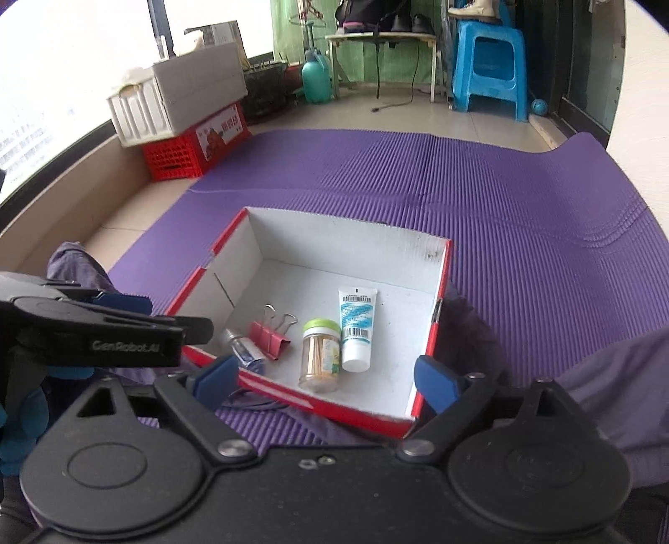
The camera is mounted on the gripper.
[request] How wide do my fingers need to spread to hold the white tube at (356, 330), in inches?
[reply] Approximately 1.5 in.
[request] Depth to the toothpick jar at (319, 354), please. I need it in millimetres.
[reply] Approximately 339 mm.
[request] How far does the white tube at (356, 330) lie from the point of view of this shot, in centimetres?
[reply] Approximately 36.3 cm.
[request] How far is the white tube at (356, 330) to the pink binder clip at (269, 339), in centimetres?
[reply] Approximately 10.6 cm.
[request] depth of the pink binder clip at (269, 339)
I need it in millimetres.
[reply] Approximately 376 mm.
